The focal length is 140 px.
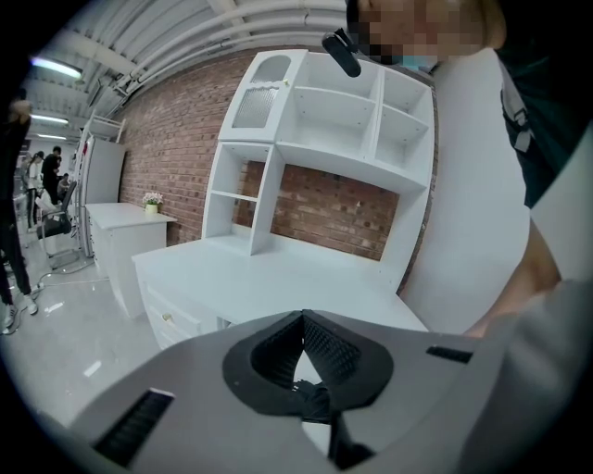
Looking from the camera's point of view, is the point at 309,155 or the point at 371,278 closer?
the point at 309,155

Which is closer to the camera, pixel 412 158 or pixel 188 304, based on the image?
pixel 188 304

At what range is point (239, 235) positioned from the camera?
816 mm

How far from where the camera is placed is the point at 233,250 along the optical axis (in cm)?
60.2

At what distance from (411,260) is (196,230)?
161.9 cm

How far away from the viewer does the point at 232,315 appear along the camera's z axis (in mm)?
263

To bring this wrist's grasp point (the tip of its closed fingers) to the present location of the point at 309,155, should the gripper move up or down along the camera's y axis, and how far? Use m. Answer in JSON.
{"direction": "up", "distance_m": 0.415}

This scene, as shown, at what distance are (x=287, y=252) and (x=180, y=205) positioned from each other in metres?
1.018

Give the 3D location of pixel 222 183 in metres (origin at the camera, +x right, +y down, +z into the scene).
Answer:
(-0.394, -0.276, 0.648)

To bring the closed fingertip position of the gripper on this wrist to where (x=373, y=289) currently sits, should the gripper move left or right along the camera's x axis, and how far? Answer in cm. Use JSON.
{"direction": "right", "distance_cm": 31.8}

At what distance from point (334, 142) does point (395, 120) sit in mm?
343

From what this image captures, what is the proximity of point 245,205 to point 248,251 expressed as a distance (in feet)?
1.285

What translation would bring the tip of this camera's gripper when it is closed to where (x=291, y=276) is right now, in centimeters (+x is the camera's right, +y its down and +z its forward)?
(-3.6, 9.5, 40.1)

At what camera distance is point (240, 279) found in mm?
408

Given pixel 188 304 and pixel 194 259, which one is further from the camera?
pixel 194 259

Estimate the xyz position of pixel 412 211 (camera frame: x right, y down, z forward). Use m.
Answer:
(0.539, -0.120, 0.551)

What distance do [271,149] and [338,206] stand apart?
499 mm

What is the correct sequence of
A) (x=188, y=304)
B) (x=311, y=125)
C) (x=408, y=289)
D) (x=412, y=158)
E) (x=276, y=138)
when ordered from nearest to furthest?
(x=188, y=304)
(x=276, y=138)
(x=412, y=158)
(x=311, y=125)
(x=408, y=289)

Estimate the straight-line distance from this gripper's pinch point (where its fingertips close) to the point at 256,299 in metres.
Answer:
0.282

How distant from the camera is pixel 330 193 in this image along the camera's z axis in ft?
2.669

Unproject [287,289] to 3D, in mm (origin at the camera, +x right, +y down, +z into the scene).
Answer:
(-35, 166, 424)

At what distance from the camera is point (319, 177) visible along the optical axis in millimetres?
804

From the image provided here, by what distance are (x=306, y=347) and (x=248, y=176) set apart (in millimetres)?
947

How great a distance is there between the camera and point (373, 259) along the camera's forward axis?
2.775 ft

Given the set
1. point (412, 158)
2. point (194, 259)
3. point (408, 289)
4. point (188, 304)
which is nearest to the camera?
point (188, 304)

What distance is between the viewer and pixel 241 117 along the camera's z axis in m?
0.509

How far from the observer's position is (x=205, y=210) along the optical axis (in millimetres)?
601
